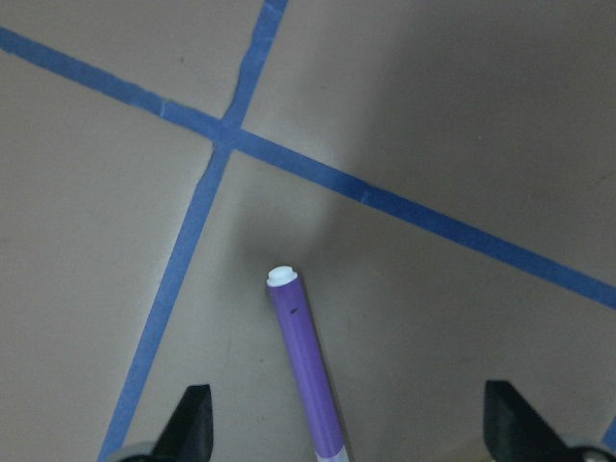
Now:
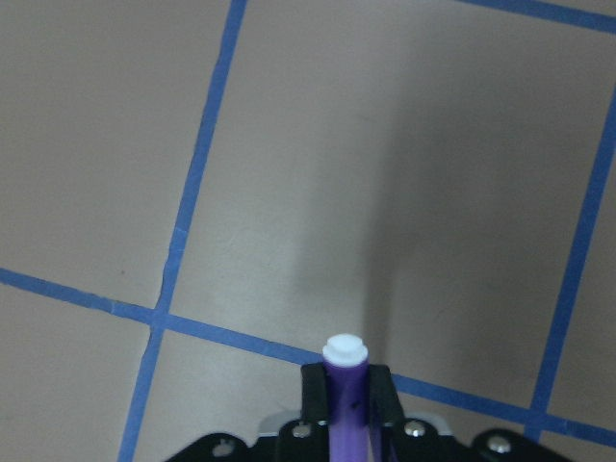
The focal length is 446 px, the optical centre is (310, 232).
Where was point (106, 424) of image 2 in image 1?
[139, 264]
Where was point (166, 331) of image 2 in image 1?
[235, 152]
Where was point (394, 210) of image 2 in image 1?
[576, 27]
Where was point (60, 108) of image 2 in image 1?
out of view
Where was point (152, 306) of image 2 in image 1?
[219, 115]
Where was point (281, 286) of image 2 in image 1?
[401, 112]
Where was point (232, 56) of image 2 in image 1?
out of view
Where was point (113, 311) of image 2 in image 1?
[162, 114]
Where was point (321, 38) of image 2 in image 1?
out of view
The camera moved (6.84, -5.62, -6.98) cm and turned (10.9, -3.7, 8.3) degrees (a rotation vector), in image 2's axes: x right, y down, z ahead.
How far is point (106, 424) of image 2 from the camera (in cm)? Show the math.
In image 1: (139, 264)
Lens distortion: small
Corrected for the turn = (139, 264) rotated by (-10.9, 3.7, -8.3) degrees = (178, 373)
Parallax in x = 178 - 106 = 72 px
Pixels from centre = 178 - 310 = -132 px
Depth = (focal length * move right - pixels from centre * move ahead) / parallax = (446 * 6.84 - (-132) * (-6.98)) / 72 = (3050.64 - 921.36) / 72 = 2129.28 / 72 = 29.6 cm
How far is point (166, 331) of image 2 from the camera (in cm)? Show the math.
In image 1: (235, 152)
Lens distortion: small
Corrected for the turn = (235, 152) rotated by (-10.9, 3.7, -8.3) degrees = (261, 247)
Parallax in x = 261 - 166 = 95 px
Pixels from centre = 261 - 310 = -49 px
Depth = (focal length * move right - pixels from centre * move ahead) / parallax = (446 * 6.84 - (-49) * (-6.98)) / 95 = (3050.64 - 342.02) / 95 = 2708.62 / 95 = 28.5 cm
